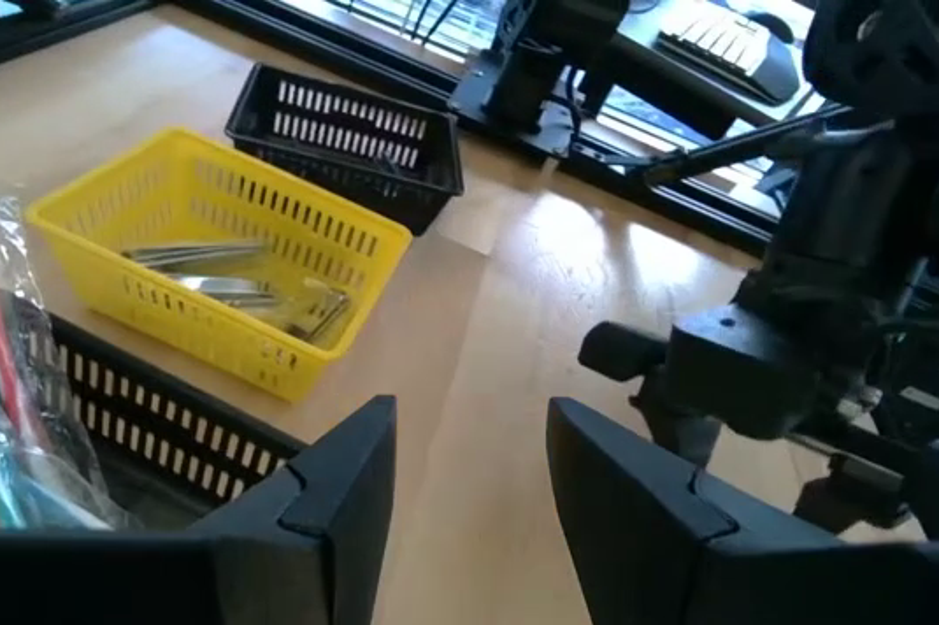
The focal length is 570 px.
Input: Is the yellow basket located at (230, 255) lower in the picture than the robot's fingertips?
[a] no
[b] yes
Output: [a]
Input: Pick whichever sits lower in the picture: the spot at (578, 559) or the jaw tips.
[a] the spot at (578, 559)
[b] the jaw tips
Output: [a]
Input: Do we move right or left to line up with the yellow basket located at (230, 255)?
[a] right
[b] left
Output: [b]
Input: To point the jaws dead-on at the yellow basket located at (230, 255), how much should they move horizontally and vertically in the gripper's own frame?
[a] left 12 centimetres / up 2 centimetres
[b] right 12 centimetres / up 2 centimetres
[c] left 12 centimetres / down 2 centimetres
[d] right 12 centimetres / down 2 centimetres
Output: [c]
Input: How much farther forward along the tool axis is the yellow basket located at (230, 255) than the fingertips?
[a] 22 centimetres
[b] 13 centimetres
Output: [a]
